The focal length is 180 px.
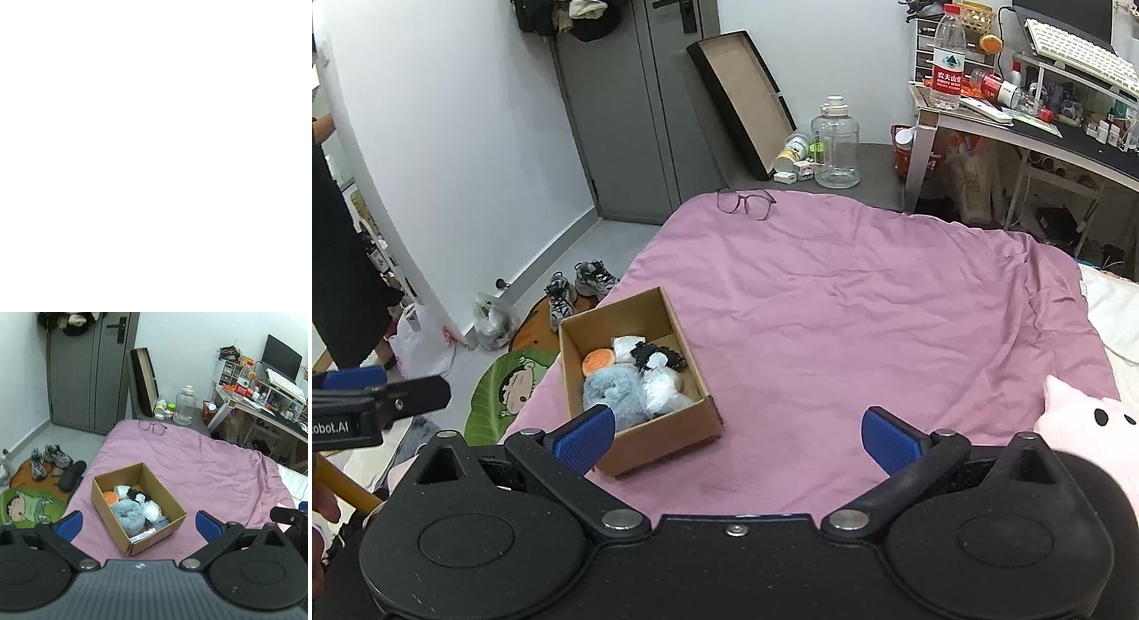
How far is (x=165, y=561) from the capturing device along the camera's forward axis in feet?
0.200

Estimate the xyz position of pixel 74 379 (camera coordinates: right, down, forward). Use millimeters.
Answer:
(-666, -745, 1268)

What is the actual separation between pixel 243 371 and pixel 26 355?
4.837ft

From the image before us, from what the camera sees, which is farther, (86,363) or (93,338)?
(86,363)

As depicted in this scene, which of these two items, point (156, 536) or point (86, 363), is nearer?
point (156, 536)

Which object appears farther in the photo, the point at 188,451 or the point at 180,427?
the point at 180,427

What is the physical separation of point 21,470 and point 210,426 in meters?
1.355

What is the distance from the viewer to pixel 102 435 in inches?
61.66

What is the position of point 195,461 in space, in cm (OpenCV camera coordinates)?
(17.0, -2.0, 71.5)

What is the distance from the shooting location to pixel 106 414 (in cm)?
144.5

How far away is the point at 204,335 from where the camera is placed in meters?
0.934

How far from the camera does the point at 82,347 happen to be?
1077 millimetres

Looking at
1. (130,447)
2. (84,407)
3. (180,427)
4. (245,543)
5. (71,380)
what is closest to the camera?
(245,543)

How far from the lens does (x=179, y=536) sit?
0.453 m

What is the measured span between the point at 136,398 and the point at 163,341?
0.528m

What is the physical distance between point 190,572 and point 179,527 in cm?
40.5

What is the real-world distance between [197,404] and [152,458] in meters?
0.818

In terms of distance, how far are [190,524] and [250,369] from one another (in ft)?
2.547

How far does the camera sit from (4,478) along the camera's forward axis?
2.877 feet

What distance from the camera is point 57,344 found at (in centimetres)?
105.9

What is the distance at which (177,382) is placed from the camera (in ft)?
3.930

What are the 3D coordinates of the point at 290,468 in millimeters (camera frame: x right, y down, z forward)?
(1213, 12, 1209)

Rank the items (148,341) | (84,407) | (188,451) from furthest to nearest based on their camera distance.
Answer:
1. (84,407)
2. (148,341)
3. (188,451)
